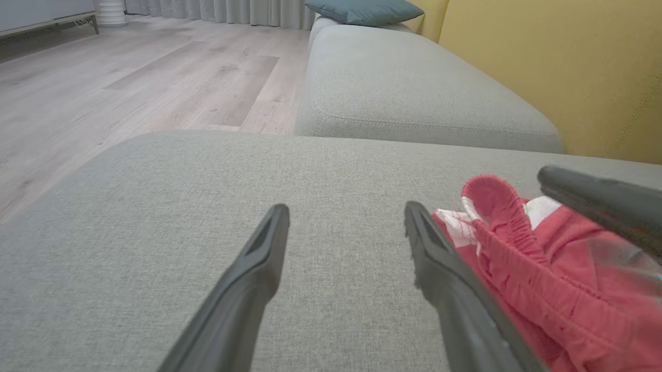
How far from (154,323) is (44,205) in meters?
0.189

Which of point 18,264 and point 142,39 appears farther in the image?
point 142,39

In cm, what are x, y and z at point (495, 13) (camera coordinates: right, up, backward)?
(54.7, 57.7, -95.1)

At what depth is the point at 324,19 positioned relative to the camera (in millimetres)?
1653

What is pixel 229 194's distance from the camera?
27.3 cm

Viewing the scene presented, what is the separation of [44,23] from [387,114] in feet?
8.248

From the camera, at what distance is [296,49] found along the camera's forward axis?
2.469 meters

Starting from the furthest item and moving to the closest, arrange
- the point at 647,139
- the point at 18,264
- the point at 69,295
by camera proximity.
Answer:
the point at 647,139, the point at 18,264, the point at 69,295

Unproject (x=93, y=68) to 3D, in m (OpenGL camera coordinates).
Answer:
(-1.316, 0.653, -1.663)

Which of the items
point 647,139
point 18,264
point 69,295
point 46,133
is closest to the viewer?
point 69,295

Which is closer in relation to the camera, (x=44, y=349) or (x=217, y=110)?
(x=44, y=349)

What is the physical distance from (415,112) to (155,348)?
53.4 cm

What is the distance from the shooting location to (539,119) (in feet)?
1.999

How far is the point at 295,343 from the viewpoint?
16.7 cm

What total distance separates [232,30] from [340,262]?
332.4 cm

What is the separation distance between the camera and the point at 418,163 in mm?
345

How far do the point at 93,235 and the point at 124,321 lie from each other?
9.3cm

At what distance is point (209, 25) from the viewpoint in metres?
3.000

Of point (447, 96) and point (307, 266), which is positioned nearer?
point (307, 266)

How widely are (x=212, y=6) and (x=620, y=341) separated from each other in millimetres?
3934

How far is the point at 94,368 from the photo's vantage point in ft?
0.502

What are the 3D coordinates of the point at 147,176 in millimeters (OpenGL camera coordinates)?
(-178, 9, -295)

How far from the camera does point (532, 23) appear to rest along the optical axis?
76.5cm
